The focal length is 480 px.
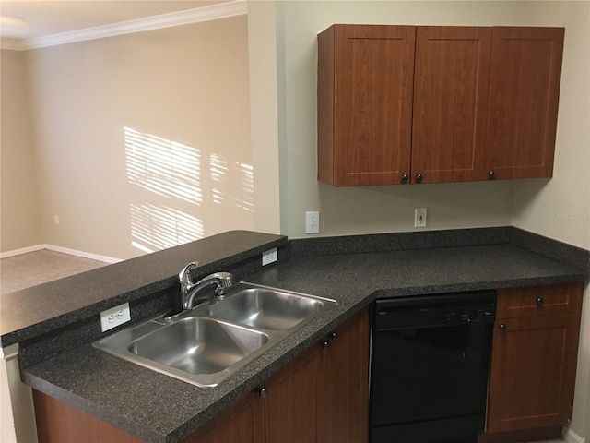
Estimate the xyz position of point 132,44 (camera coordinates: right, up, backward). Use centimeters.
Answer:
(-183, 199, -536)

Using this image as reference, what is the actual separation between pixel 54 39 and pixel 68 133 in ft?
3.87

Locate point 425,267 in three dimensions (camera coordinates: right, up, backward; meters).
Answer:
(0.69, -0.24, -2.52)

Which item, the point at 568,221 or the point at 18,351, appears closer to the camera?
the point at 18,351

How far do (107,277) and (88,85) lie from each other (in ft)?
15.8

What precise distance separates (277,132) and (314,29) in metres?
0.58

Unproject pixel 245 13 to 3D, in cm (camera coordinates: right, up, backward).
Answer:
(-47, 198, -453)

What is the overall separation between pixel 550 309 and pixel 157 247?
446 cm

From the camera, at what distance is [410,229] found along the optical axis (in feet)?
9.45

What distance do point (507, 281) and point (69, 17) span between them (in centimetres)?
499

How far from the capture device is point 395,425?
232cm

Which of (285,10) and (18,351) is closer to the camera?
(18,351)

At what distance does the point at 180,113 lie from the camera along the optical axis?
5.16 meters

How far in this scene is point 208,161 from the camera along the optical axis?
16.6 feet

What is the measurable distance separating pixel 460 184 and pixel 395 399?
1.33 meters

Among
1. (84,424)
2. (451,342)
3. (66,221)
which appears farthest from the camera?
(66,221)

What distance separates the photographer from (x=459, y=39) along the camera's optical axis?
235 cm

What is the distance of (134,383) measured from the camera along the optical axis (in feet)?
4.47

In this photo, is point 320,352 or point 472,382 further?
point 472,382

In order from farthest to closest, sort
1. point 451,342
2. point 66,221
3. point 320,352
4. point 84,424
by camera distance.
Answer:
point 66,221 > point 451,342 > point 320,352 > point 84,424

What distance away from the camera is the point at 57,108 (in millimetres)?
6359

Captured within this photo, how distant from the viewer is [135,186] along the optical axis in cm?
575

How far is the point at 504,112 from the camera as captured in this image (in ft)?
8.09
